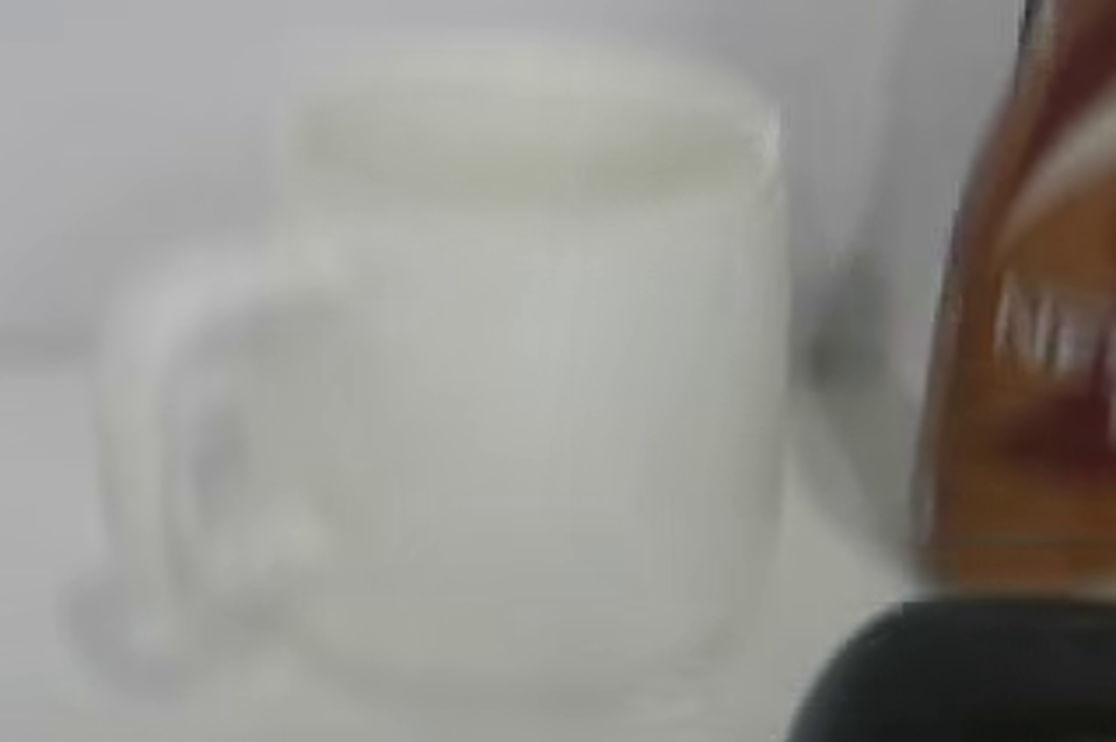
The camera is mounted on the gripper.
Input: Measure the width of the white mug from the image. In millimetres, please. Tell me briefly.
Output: My estimate is 105 millimeters.
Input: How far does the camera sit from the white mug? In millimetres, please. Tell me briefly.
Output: About 241 millimeters from the camera.
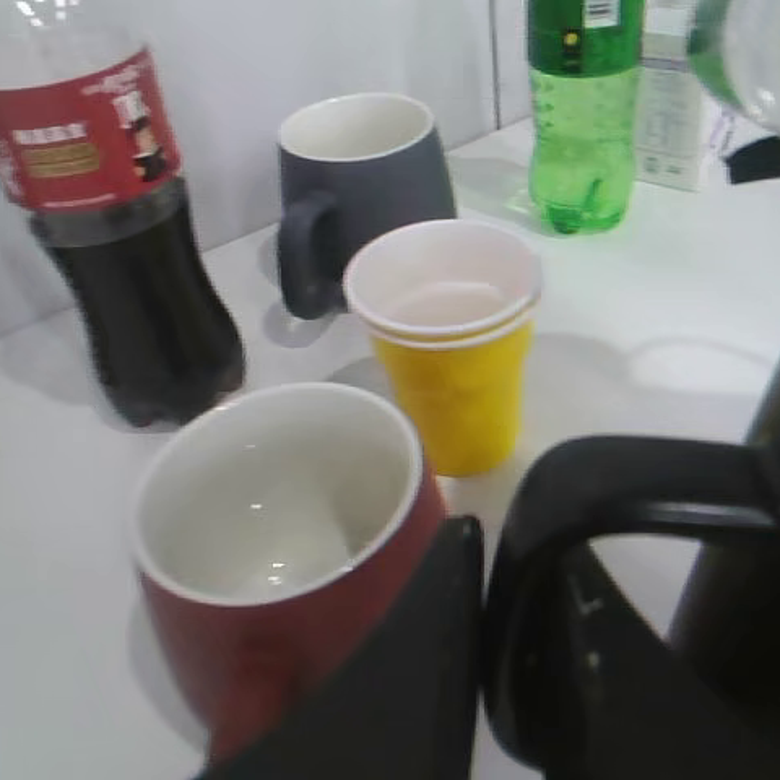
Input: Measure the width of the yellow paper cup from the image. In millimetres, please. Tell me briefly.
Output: My estimate is 60 millimeters.
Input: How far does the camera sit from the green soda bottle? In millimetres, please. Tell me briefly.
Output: About 407 millimeters from the camera.
